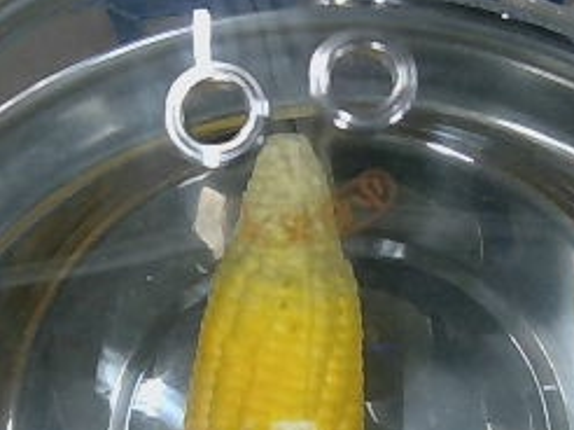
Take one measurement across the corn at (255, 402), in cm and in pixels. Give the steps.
Real size ≈ 4.3 cm
Endpoints: (191, 397), (363, 412)
Size in the image = √((363 - 191)² + (412 - 397)²) = 173 px
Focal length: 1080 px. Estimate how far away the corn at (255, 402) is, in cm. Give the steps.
Depth = focal length × real size / size in the image = 1080 × 4.3 / 173 = 26.8 cm
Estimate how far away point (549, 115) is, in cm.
21.2
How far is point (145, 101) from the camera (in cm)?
20.0
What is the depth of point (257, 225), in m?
0.253
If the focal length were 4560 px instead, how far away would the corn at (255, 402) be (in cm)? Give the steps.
Depth = focal length × real size / size in the image = 4560 × 4.3 / 173 = 113.3 cm
